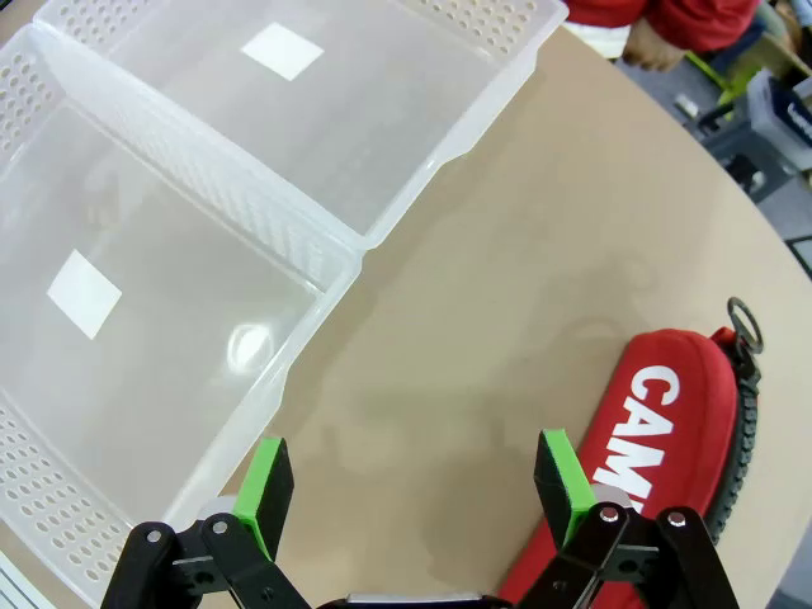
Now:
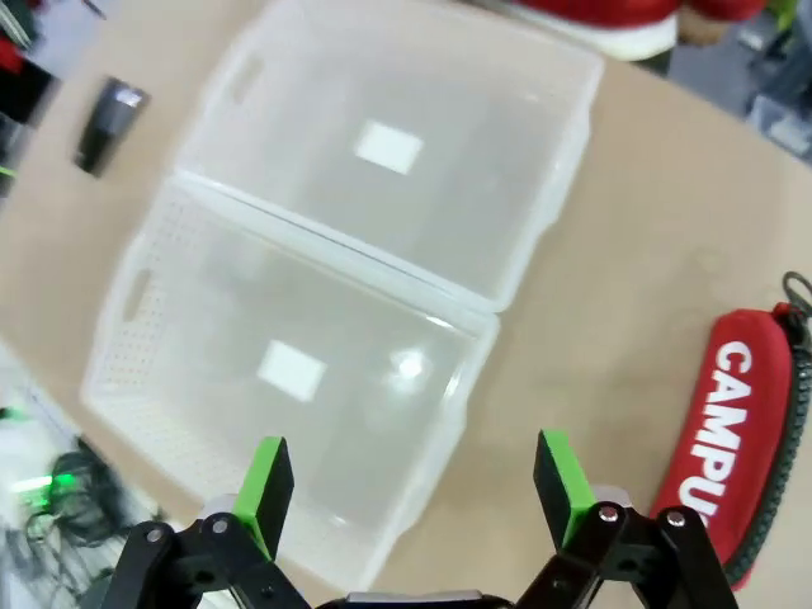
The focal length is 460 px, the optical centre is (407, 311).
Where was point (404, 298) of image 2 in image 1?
[243, 224]
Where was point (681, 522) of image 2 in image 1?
on the gripper
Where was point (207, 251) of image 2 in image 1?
[39, 130]
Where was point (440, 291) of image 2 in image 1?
[289, 203]
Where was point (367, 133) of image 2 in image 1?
[261, 30]
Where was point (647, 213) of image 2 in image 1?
[572, 197]
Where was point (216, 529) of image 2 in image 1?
on the gripper
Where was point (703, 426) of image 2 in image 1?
[604, 465]
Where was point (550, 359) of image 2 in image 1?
[417, 343]
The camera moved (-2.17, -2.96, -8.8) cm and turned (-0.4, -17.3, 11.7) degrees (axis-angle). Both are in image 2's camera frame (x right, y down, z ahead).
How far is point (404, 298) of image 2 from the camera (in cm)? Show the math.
Match in image 1: (243, 224)
Lens distortion: too large to triangulate
Depth by eye ≈ 35.5 cm
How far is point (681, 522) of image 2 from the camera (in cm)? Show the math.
Match in image 1: it moves with the camera, so can't triangulate
Depth by eye ≈ 8.4 cm
